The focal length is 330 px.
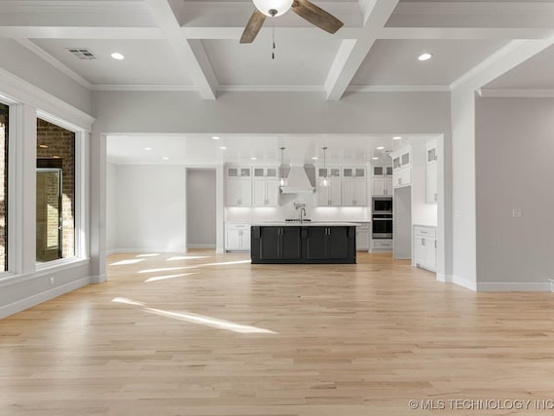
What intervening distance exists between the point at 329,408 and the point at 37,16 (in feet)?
13.9

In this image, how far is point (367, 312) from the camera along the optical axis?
12.5 feet

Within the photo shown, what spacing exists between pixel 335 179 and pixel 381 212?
68.5 inches

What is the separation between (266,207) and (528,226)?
727cm

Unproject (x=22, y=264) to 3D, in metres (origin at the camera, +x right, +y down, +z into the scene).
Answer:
(-2.94, 0.65, 3.84)

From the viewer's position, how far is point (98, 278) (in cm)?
540

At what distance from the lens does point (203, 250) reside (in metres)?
10.8

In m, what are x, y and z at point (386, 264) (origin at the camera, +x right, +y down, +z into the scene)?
(2.50, 1.29, 7.69)

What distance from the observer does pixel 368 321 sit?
3469 mm

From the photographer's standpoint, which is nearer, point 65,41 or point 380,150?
point 65,41

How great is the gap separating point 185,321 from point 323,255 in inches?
186

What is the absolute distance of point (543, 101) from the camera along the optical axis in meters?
4.83

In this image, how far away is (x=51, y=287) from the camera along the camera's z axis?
440 centimetres

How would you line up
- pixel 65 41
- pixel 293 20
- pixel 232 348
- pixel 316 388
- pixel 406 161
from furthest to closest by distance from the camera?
1. pixel 406 161
2. pixel 65 41
3. pixel 293 20
4. pixel 232 348
5. pixel 316 388

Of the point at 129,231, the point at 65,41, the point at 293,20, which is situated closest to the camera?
the point at 293,20

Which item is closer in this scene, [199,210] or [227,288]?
[227,288]

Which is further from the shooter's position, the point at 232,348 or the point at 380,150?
the point at 380,150

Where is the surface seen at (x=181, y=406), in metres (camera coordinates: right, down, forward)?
(-0.54, 1.13, 1.89)

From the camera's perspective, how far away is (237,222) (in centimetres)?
1038

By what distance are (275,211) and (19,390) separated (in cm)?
907

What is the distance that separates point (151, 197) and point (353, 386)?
30.8 ft

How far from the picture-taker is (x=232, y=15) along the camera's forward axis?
10.7 feet

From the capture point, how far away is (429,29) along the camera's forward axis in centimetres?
333
